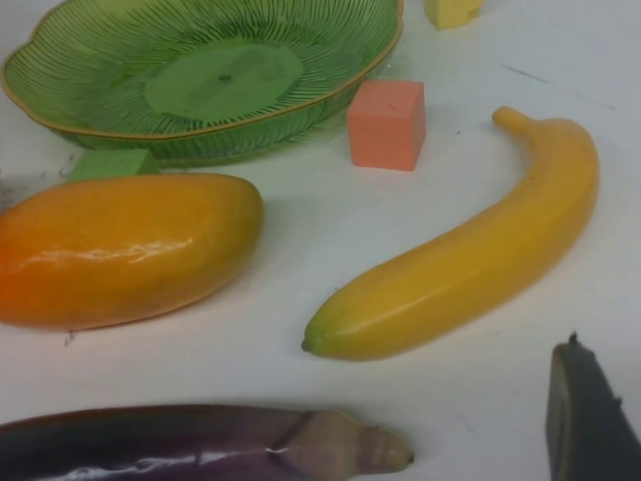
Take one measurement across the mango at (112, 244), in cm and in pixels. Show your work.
Actual size ≈ 6.2 cm
Endpoints: (105, 178), (122, 323)
Apparent size = √((122 - 105)² + (323 - 178)²) = 146 px
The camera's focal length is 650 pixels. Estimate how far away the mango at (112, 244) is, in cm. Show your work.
Distance = focal length × actual size / apparent size = 650 × 6.2 / 146 = 27.6 cm
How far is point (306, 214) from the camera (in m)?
0.337
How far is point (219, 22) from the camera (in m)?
0.487
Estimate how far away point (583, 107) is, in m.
0.387
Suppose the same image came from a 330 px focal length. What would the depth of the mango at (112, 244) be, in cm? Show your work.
Distance = focal length × actual size / apparent size = 330 × 6.2 / 146 = 14.0 cm
